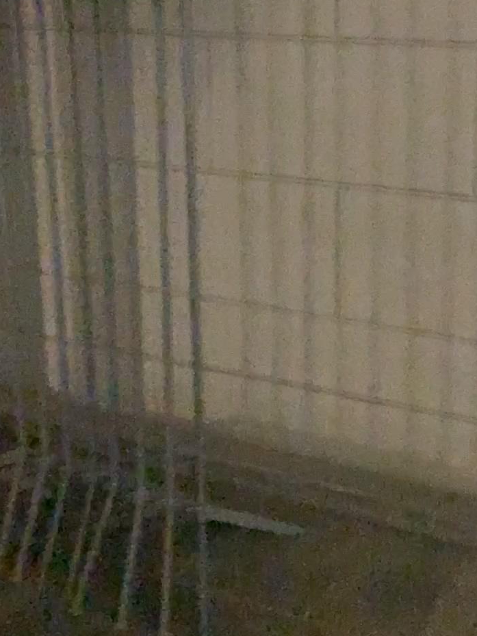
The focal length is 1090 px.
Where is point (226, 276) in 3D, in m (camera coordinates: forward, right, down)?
(3.27, -0.03, -0.13)

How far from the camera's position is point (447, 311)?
2.94 m

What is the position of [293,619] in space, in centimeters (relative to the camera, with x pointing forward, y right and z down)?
(259, 13, 69)

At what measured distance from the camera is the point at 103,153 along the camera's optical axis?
3309 millimetres

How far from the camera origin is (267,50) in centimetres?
297

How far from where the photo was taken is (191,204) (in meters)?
3.21

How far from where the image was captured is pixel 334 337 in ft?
10.3

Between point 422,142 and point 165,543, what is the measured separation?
48.2 inches

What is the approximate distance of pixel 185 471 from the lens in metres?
3.25

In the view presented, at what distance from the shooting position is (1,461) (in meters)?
3.22

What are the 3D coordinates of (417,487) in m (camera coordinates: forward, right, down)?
(3.08, 0.50, 0.47)

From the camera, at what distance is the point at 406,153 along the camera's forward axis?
113 inches

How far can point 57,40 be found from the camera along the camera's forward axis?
3.25 meters
